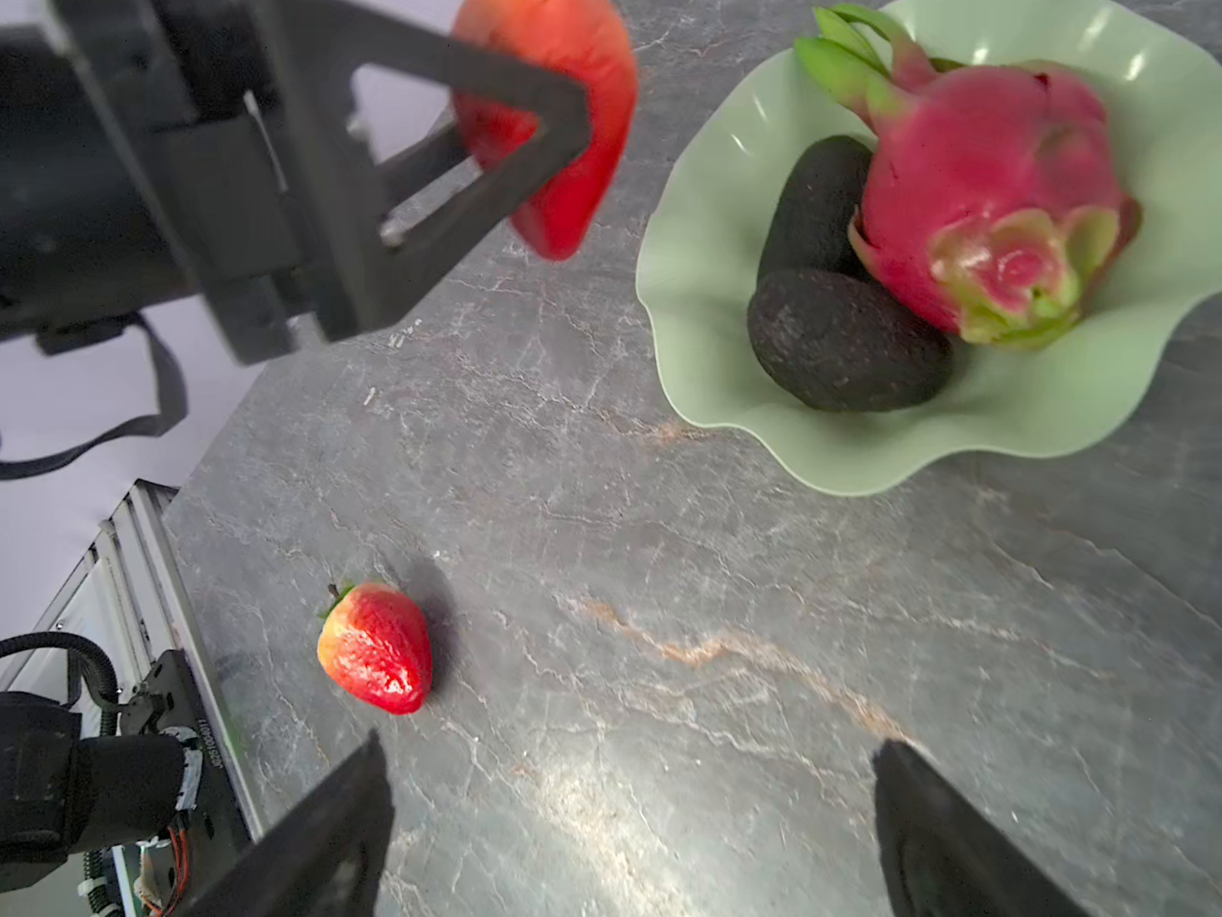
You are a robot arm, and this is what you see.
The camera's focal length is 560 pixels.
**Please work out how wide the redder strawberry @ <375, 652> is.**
66 mm

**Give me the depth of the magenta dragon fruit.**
190 mm

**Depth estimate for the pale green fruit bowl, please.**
201 mm

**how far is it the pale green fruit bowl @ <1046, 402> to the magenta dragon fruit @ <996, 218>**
64 mm

